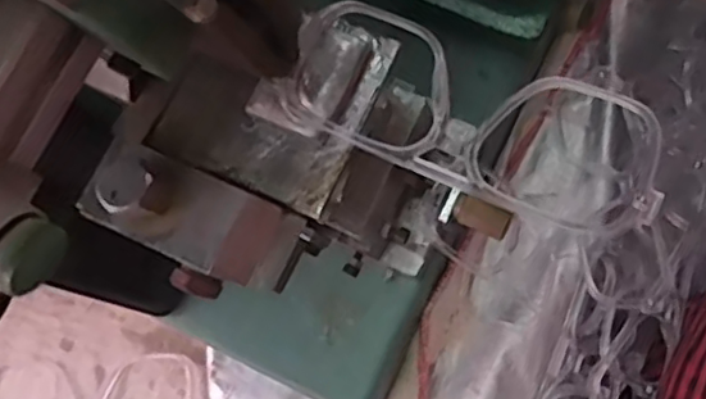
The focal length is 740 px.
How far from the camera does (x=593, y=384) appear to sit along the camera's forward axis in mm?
413

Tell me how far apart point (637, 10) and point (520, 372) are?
248mm

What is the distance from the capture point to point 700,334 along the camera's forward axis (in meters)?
0.365

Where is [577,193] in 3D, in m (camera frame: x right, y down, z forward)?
(0.138, -0.004, 0.439)

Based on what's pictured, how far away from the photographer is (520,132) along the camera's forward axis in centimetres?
45.8

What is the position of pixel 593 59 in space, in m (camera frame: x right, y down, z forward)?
(0.159, -0.092, 0.465)

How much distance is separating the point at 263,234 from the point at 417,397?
0.204 meters

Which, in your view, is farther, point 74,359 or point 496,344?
point 74,359

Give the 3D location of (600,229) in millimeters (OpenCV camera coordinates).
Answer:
(144, 18, 416)

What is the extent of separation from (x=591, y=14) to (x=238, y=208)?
0.292 metres

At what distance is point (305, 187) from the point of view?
11.11 inches

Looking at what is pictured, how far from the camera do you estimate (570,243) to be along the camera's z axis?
0.431m

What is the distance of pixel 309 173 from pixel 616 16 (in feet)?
0.939

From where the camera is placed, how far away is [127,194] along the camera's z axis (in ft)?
0.866

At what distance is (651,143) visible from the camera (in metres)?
0.412

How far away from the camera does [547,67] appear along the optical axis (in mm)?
456

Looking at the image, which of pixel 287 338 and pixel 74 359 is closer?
pixel 287 338

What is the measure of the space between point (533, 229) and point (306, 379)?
0.151 meters

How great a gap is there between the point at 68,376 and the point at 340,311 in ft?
0.637

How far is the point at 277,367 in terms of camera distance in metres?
0.422

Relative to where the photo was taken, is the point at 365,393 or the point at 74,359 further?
the point at 74,359
